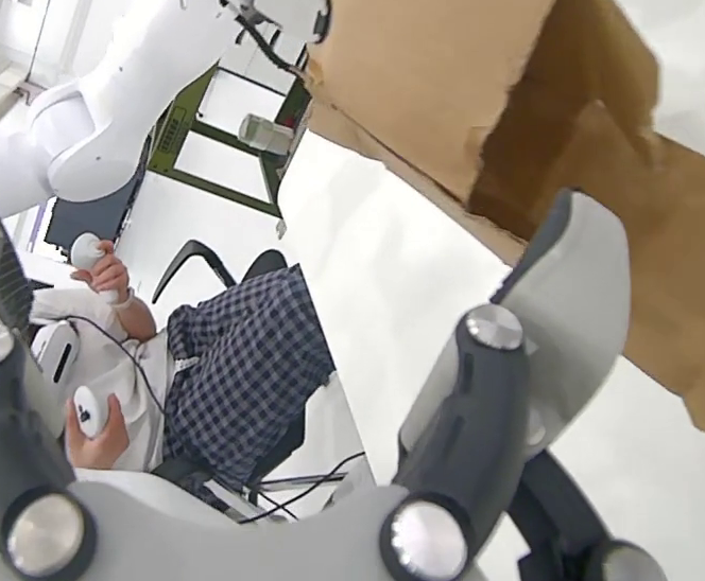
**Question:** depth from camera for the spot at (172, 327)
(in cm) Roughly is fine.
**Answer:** Roughly 100 cm from the viewpoint.

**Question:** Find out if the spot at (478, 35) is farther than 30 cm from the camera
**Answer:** No

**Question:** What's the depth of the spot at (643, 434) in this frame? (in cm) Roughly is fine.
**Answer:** That's 28 cm.

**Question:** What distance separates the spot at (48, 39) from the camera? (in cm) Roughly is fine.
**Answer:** Maybe 511 cm.

